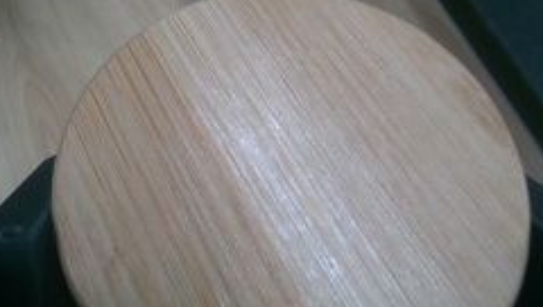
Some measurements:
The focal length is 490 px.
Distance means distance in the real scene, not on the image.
* **line length pixel (30, 23) to pixel (408, 104):** 48.9 centimeters
* **pale bamboo lid in frame:** true
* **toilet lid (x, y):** toilet lid not found
